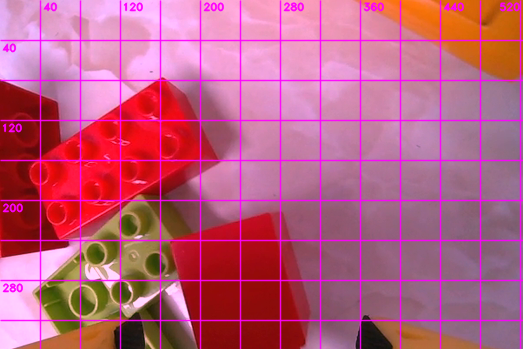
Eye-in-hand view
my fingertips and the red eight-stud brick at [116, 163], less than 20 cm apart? Yes.
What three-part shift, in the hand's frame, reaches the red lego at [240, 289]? Left by 0.2 cm, up by 0.9 cm and forward by 0.9 cm.
